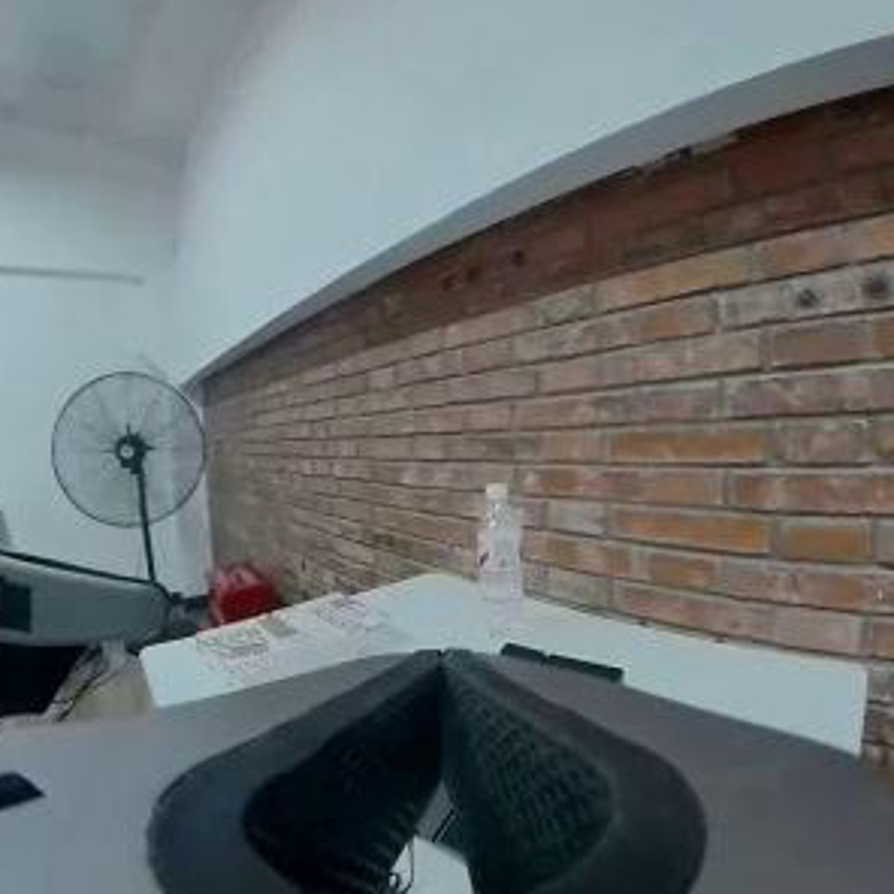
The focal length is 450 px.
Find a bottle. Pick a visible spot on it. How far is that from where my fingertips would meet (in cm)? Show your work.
Where the fingertips would meet: pixel (411, 644), depth ≈ 10.7 cm
Bottle: pixel (502, 536), depth ≈ 65.2 cm
Ahead = object depth − fingertip depth = 65.2 − 10.7 = 54.5 cm
Right of the fingertips ≈ 9.9 cm
Down from the fingertips ≈ 10.2 cm
Total distance = √(ahead² + right² + down²) = √(54.5² + 9.9² + 10.2²) = 56.3 cm
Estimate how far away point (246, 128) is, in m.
1.656
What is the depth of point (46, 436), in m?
2.277
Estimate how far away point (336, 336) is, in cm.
133.8
